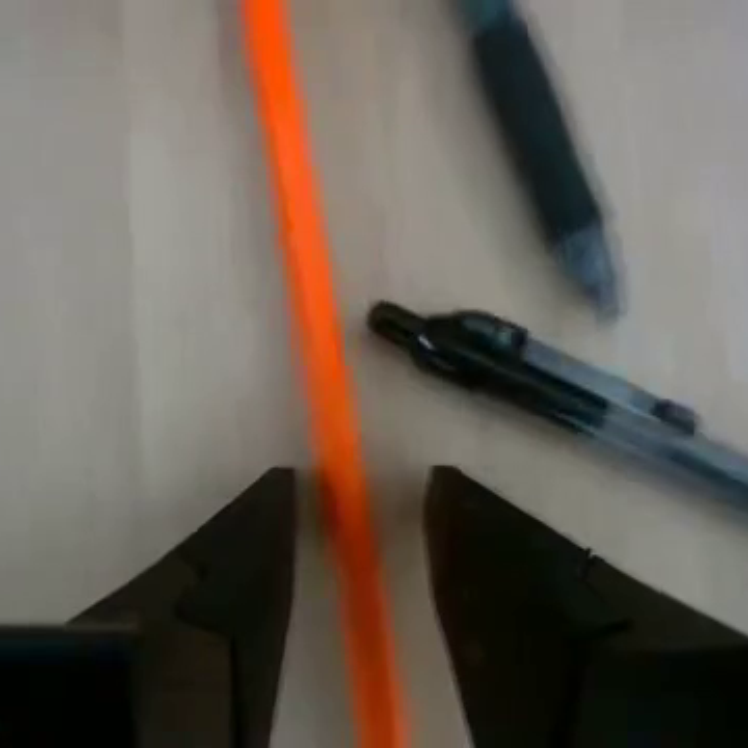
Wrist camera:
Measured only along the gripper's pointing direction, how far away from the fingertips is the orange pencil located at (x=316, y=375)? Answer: Approx. 0.6 cm.
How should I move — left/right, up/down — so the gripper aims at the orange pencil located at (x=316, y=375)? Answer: Left by 0.8 cm and up by 1.9 cm.
